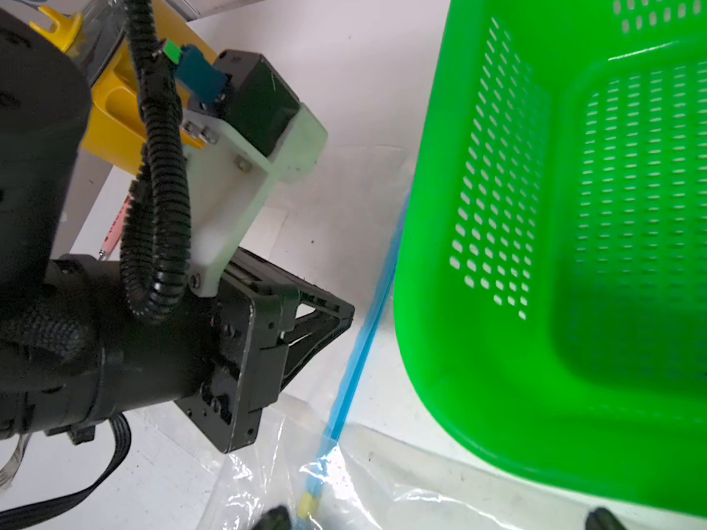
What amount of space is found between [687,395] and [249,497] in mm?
281

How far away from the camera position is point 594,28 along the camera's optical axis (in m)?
0.232

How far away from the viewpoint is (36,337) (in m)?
0.142

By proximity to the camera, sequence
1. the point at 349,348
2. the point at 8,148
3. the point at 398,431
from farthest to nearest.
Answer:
1. the point at 349,348
2. the point at 398,431
3. the point at 8,148

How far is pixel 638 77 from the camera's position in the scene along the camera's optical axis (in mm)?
231

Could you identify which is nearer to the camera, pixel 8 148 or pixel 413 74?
pixel 8 148

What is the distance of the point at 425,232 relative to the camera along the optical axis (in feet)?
0.570

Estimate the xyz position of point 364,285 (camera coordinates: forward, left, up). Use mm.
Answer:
(312, -11, -14)

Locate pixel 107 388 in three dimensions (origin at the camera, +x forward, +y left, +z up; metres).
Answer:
(0.165, 0.083, -0.041)

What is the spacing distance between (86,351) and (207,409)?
0.178 feet

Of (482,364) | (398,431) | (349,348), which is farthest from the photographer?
(349,348)

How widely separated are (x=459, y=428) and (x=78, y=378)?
128 millimetres

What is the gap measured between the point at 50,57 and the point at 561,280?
0.219 meters

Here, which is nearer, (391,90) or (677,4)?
(677,4)

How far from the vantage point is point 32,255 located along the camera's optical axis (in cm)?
12.7

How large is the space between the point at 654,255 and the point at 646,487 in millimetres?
135

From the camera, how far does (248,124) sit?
0.180 m

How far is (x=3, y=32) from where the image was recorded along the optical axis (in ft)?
0.419

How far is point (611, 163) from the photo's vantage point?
0.731ft

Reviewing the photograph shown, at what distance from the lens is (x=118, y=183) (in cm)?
64.7

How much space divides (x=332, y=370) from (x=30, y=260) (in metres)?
0.200

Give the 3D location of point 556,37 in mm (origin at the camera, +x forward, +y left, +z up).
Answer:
(240, -122, 128)
